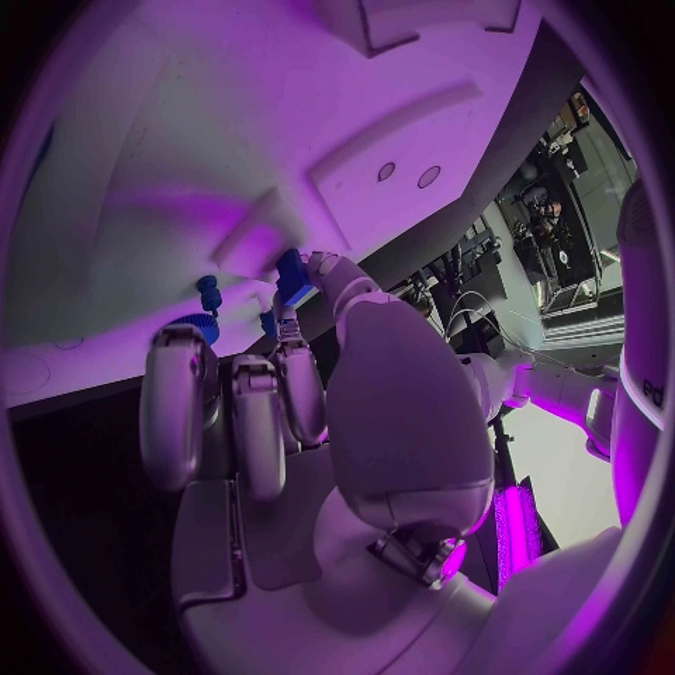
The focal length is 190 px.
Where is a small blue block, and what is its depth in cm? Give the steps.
Location: (294, 281)
Endpoints: (282, 256), (299, 298)
Size in pixels = sqrt((299 - 282)**2 + (298 - 256)**2) = 45 px
Physical size ~ 2.8 cm
Distance = focal length * physical size / size in pixels = 190 * 2.8 / 45 = 11.8 cm
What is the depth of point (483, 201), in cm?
25.6
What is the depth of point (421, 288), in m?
1.27
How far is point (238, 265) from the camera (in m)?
0.10
